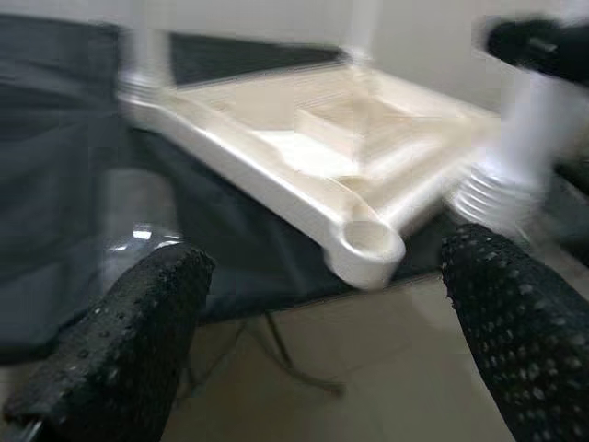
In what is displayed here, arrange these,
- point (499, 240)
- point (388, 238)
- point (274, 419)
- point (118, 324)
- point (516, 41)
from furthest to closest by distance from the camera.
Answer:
point (274, 419)
point (388, 238)
point (516, 41)
point (499, 240)
point (118, 324)

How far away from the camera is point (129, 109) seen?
1.555 ft

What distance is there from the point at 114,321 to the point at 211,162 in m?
0.370

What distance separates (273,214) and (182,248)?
0.923 feet

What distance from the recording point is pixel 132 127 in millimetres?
450

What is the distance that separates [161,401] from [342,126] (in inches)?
19.22

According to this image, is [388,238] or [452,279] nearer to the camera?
[452,279]

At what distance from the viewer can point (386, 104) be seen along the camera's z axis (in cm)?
61.3

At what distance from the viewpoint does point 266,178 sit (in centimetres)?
37.1

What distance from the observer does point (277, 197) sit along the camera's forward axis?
366 mm

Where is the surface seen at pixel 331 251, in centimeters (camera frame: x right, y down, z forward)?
(3.1, 2.9, 32.7)

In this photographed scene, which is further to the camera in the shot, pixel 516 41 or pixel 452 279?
pixel 516 41

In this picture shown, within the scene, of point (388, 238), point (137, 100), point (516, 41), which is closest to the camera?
point (516, 41)

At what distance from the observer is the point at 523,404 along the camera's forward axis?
0.066 m

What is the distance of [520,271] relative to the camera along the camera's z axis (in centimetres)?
7.2

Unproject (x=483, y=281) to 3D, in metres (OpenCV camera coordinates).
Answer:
(0.040, 0.013, 0.079)

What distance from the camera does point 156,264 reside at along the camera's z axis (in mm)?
77

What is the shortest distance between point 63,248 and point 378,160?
0.363 m

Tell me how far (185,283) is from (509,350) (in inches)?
2.59

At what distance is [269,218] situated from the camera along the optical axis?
1.186 feet

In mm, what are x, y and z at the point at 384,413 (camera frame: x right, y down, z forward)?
(209, 465, 885)

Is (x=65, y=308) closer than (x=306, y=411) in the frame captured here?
Yes

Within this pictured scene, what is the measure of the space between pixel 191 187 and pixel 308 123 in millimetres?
211
